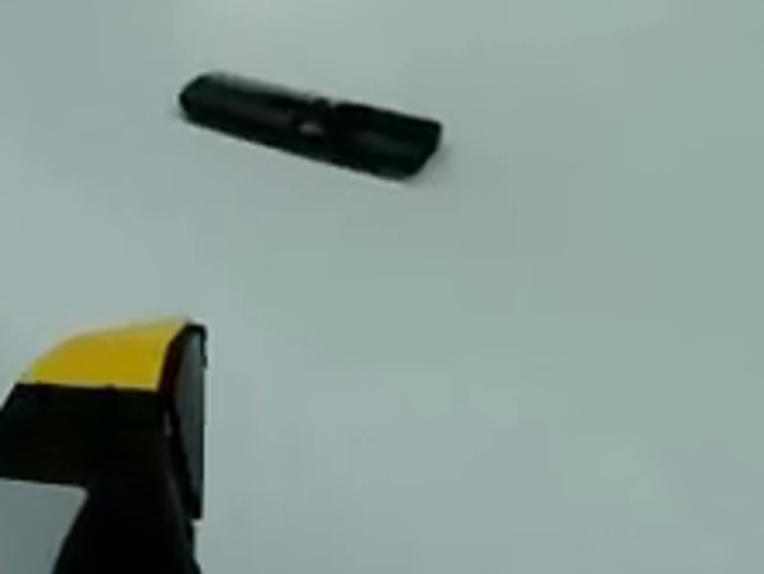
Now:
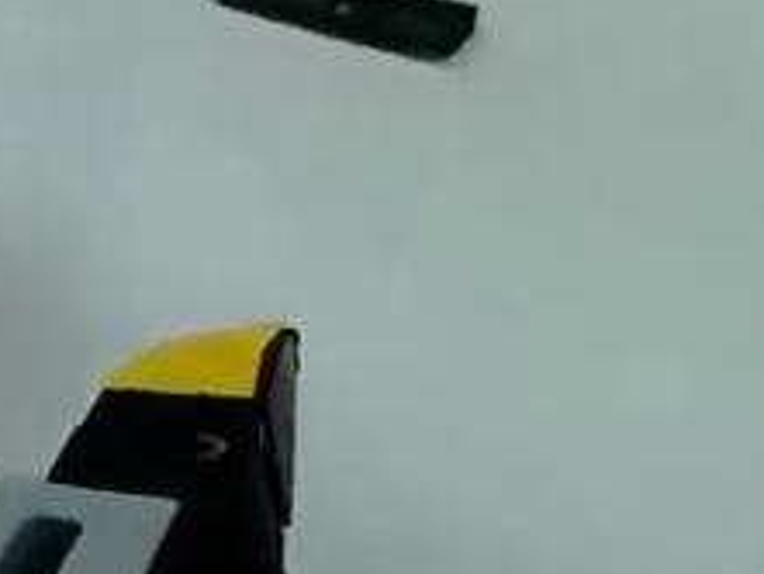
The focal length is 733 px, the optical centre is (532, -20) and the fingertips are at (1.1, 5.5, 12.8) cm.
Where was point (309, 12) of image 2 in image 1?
[275, 130]
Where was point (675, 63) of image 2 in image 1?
[641, 169]
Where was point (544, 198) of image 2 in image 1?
[513, 309]
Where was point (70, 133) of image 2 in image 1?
[36, 248]
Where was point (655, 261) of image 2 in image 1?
[626, 362]
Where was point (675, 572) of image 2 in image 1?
out of view
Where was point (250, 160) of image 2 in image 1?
[219, 278]
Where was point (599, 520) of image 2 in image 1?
out of view
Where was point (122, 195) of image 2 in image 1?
[91, 310]
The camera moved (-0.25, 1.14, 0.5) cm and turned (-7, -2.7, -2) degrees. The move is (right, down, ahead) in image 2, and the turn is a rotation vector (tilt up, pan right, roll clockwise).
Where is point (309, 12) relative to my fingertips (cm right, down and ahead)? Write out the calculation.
In image 1: (275, 130)
Lens distortion: too large to triangulate
Depth ≈ 35.4 cm
Right of the camera ≈ -11.2 cm
Down from the camera ≈ 1.6 cm
Offset = (right, down, depth) - fingertips = (-11.2, 1.6, 35.4) - (1.1, 5.5, 12.8) = (-12.3, -3.9, 22.6) cm
Would the fingertips close on that exact spot? no
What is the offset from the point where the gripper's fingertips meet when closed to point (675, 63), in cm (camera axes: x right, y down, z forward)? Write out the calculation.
In image 1: (641, 169)
Lens distortion: too large to triangulate
Depth ≈ 33.5 cm
Right of the camera ≈ 6.7 cm
Down from the camera ≈ 3.9 cm
Offset = (right, down, depth) - fingertips = (6.7, 3.9, 33.5) - (1.1, 5.5, 12.8) = (5.6, -1.6, 20.7) cm
Would the fingertips close on that exact spot? no
